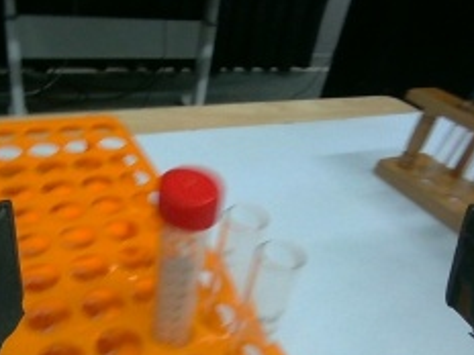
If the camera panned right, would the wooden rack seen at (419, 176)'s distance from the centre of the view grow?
no
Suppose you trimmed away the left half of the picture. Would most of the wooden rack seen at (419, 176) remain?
yes
